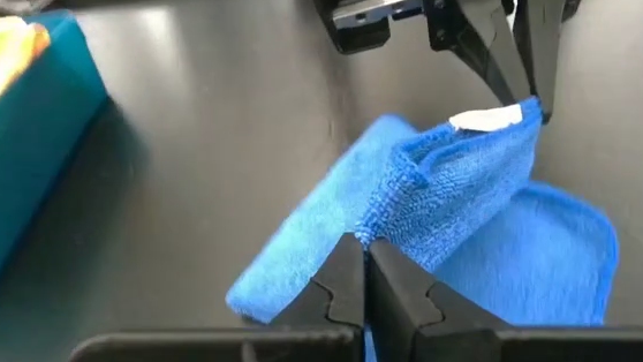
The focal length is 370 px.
Comparing the surface at (x=205, y=106) with the small white tag at (x=486, y=118), the object at greater depth is the surface at (x=205, y=106).
The estimated distance from the small white tag at (x=486, y=118) to the surface at (x=418, y=304) is 95 millimetres.
How much farther the surface at (x=275, y=193) is than the surface at (x=418, y=304) from the camera: 168 millimetres.
Relative to the camera, the surface at (x=532, y=50) sits at a depth of 154 millimetres.
The surface at (x=225, y=186) has a depth from the camera of 244 millimetres.
In the real scene, the surface at (x=38, y=114) and the surface at (x=225, y=186) are separated by 143 millimetres, point to point.
In this image, the depth of the surface at (x=610, y=51) is roughly 283 millimetres.
